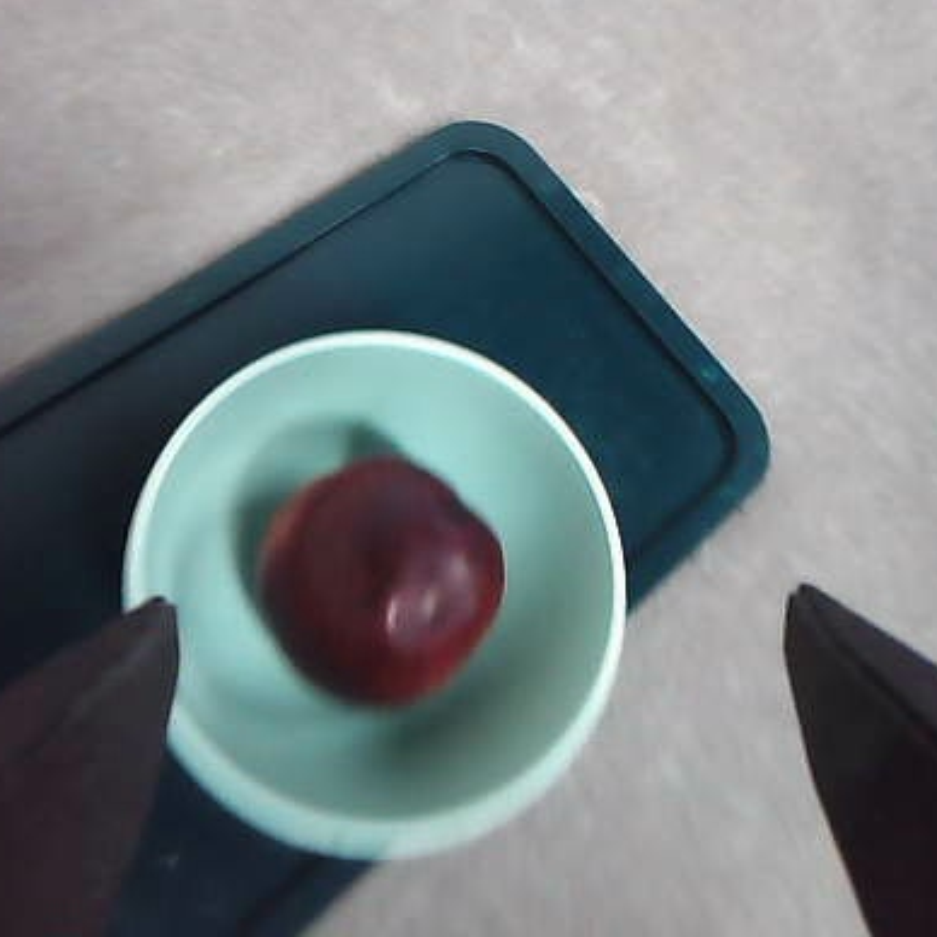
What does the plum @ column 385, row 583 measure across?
6.0 cm.
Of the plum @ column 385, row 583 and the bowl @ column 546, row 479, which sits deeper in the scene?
The bowl.
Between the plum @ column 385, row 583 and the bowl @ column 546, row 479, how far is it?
6.1 cm.
